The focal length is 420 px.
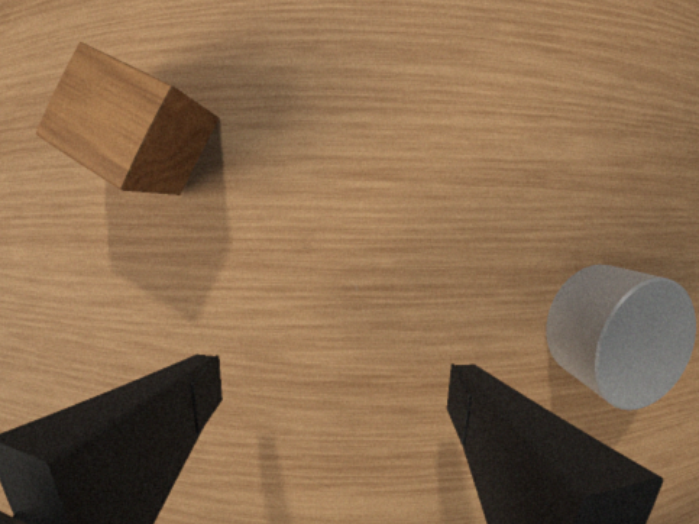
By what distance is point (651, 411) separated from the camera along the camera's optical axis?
17.3cm

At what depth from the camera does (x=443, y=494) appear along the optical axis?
17.8 centimetres

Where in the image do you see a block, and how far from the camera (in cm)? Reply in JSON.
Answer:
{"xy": [125, 123], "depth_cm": 11.2}

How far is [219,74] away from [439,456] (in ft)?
0.63

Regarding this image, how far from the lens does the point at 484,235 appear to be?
16.3 cm

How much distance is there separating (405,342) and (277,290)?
0.183 ft

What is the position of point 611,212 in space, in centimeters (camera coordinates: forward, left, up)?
(16.1, -11.6, 2.0)

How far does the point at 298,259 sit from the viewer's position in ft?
0.54

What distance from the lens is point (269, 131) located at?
0.16 m

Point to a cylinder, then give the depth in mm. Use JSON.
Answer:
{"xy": [623, 333], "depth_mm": 123}

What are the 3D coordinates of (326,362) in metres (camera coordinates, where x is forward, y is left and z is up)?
(0.169, 0.010, -0.041)

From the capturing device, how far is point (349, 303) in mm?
166

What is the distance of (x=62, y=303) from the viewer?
168 millimetres

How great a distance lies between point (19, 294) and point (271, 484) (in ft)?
0.51

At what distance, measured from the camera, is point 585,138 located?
15.7 centimetres

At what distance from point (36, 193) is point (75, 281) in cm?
4.8
